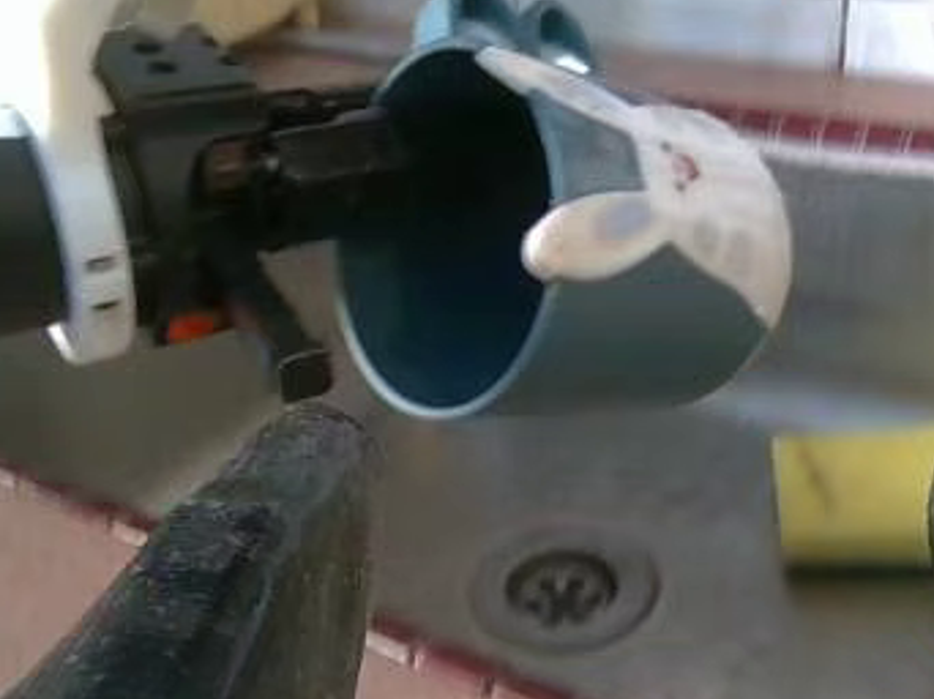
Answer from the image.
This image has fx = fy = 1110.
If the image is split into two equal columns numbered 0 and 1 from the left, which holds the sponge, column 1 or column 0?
Column 1

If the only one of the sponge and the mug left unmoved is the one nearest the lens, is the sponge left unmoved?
No

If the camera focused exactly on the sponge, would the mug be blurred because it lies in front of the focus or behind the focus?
In front of the focus

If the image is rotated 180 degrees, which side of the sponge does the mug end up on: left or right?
Right

